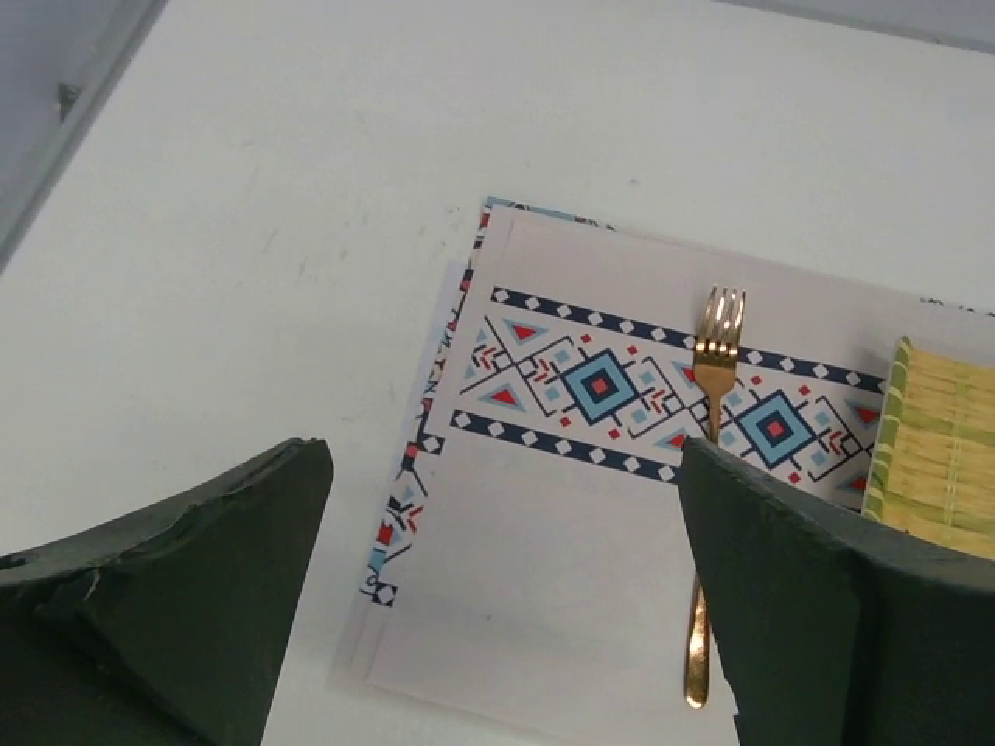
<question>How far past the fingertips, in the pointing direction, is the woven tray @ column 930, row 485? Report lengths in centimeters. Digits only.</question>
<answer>7</answer>
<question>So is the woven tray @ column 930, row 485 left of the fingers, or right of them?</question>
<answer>right</answer>
